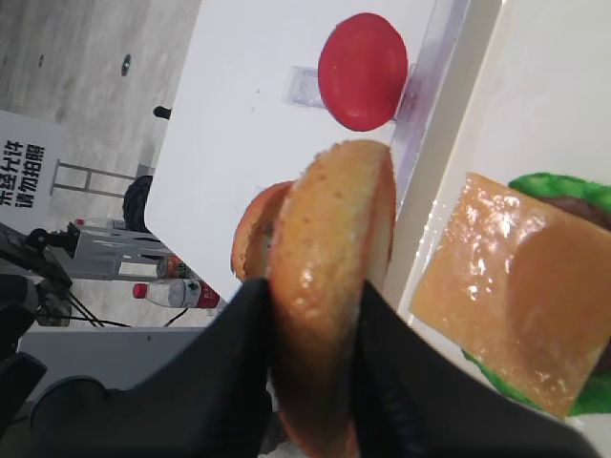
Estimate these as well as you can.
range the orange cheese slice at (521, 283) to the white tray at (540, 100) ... 5.3 inches
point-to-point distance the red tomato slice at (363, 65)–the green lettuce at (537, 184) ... 5.6 inches
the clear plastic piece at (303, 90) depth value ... 18.5 inches
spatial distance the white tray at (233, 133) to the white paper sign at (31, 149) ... 105.4 inches
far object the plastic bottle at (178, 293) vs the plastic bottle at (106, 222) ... the plastic bottle at (106, 222)
